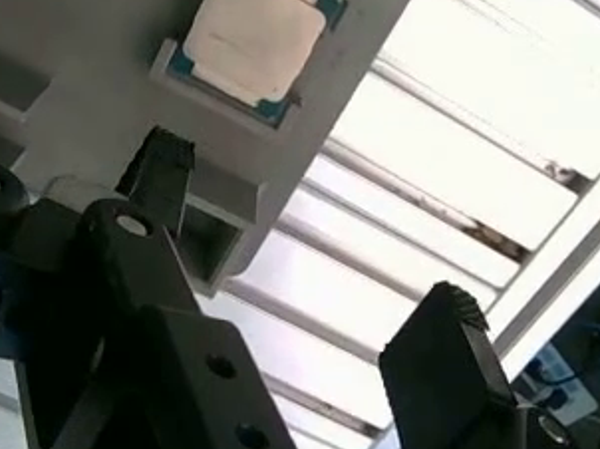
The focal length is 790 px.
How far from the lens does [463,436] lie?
129 millimetres

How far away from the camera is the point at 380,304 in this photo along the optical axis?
1.207 feet

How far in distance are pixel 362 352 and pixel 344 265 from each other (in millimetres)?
50

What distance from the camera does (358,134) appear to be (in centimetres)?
33.1

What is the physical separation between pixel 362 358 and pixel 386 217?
76mm

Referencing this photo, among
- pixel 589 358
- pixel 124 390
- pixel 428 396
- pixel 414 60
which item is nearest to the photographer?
pixel 124 390

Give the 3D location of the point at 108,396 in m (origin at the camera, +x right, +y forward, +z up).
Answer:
(-0.023, 0.093, -0.021)

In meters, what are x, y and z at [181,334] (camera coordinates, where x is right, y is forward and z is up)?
(-0.013, 0.088, -0.013)

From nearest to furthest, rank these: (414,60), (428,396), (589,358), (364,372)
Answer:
(428,396)
(414,60)
(364,372)
(589,358)

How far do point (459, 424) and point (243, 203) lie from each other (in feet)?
0.63

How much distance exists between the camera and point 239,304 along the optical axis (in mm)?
365

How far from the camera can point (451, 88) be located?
0.32 metres

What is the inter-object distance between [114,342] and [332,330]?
284 millimetres

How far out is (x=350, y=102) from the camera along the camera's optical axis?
32.4cm

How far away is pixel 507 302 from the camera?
367 mm

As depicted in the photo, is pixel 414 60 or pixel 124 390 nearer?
pixel 124 390

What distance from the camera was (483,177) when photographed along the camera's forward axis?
0.34m

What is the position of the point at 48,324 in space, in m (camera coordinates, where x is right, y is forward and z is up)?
(-0.035, 0.107, -0.014)

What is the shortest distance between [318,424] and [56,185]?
0.30 metres

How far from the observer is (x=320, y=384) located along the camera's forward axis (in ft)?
1.27

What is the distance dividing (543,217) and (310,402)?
14.3cm

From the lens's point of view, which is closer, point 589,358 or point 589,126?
point 589,126

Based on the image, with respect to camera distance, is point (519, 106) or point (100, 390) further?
point (519, 106)
